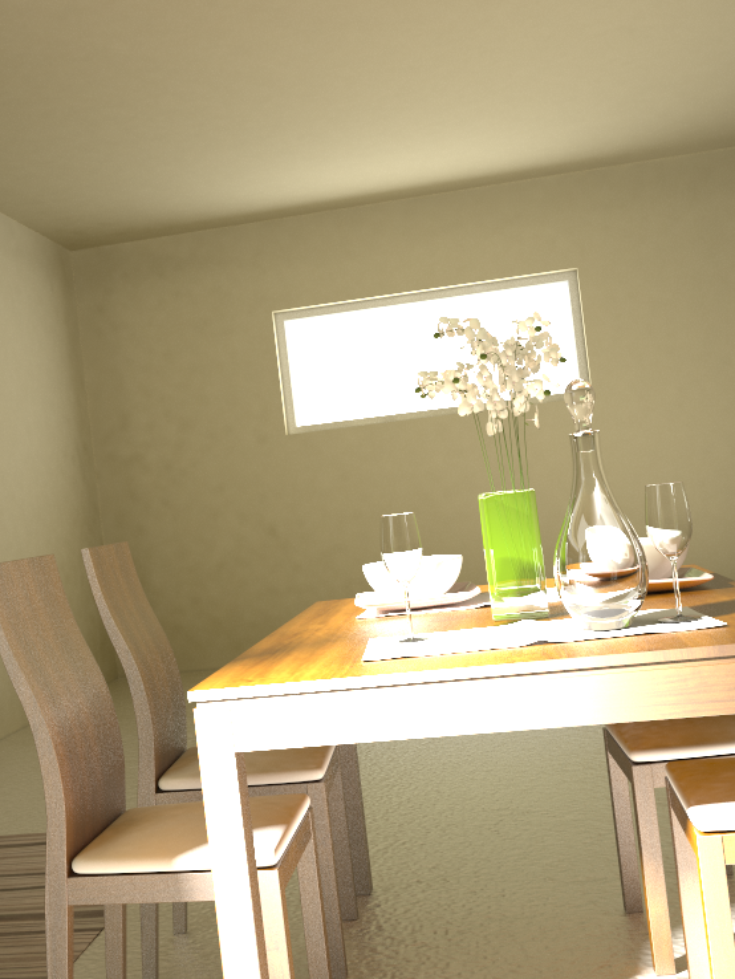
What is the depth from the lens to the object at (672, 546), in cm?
199.3
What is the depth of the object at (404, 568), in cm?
214.5
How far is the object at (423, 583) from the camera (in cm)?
274.1
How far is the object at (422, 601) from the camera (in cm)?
274.1
